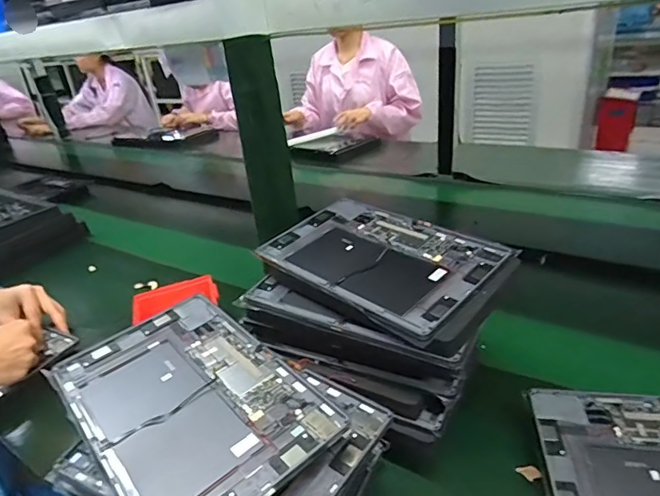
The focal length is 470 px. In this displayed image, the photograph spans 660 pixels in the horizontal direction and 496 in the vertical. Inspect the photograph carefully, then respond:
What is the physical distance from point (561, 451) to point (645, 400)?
11.2 cm

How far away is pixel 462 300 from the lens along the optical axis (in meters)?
0.463

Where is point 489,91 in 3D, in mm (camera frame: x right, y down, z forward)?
(755, -741, 2254)

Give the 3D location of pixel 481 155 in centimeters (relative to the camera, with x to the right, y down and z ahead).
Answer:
(36.8, -22.5, 115.6)

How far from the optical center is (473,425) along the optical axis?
531mm

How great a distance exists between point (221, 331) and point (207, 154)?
58.88 inches

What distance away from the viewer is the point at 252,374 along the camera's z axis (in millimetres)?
438

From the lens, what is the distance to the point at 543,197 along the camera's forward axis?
1013mm

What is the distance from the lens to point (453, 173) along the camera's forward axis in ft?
3.915

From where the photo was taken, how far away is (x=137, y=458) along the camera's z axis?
36.8 cm

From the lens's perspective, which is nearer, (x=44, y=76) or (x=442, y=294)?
(x=442, y=294)

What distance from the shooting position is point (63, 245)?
3.512ft

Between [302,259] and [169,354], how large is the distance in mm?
187

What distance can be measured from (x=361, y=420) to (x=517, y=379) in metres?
0.246

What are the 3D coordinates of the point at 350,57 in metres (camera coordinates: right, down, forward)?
(0.074, -0.688, 1.712)

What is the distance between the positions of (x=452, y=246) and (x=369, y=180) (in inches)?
30.03

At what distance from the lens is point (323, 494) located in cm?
36.2

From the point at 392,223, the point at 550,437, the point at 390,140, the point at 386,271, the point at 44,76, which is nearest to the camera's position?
the point at 550,437

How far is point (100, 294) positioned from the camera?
881mm

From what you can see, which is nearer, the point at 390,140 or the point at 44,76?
the point at 390,140

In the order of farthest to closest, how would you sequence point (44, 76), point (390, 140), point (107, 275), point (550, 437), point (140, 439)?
point (44, 76), point (390, 140), point (107, 275), point (550, 437), point (140, 439)

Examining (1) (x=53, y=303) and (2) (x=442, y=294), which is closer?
(2) (x=442, y=294)

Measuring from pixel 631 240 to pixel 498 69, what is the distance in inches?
56.11
